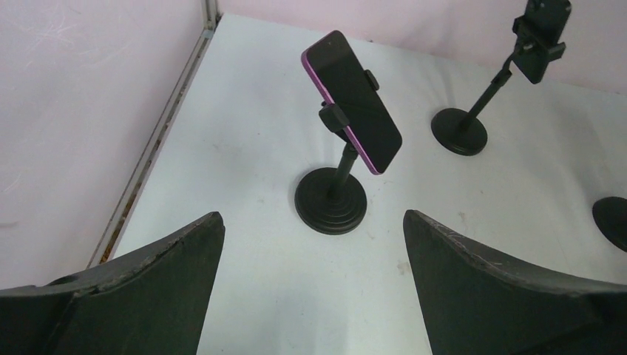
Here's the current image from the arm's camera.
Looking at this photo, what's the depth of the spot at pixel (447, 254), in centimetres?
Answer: Depth: 9.9 cm.
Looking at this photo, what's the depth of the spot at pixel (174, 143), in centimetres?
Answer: Depth: 51.2 cm.
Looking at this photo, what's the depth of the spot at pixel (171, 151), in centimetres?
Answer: Depth: 50.1 cm.
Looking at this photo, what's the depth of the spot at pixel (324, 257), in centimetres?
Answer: Depth: 45.0 cm.
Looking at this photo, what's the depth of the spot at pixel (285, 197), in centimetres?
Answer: Depth: 49.1 cm.
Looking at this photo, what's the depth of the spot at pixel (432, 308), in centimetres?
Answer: Depth: 11.3 cm.
